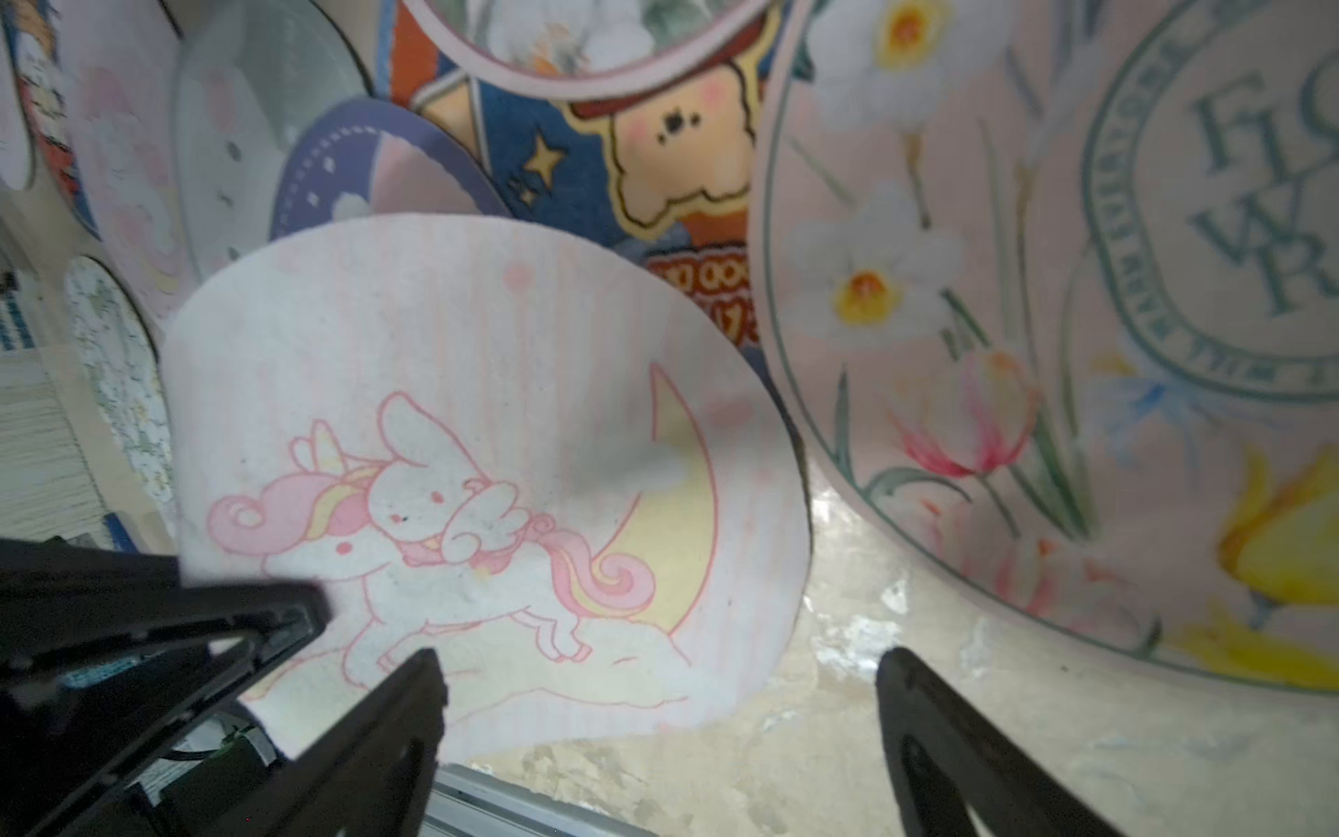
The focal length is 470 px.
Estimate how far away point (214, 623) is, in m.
0.123
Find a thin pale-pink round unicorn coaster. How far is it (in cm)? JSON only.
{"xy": [472, 472], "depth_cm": 13.0}
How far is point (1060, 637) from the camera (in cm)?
10.4
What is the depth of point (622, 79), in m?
0.120
